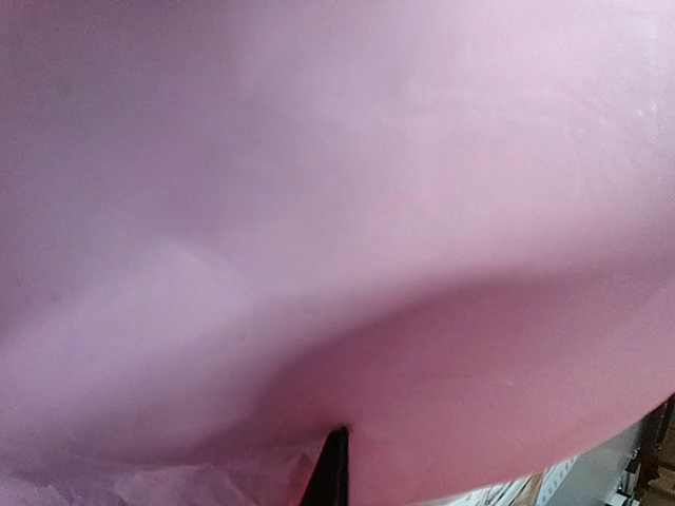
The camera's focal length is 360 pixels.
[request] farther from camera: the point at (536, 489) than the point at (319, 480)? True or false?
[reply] True.
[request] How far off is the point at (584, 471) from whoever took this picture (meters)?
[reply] The depth is 0.316 m.
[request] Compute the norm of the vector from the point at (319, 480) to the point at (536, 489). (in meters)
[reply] About 0.303 m.
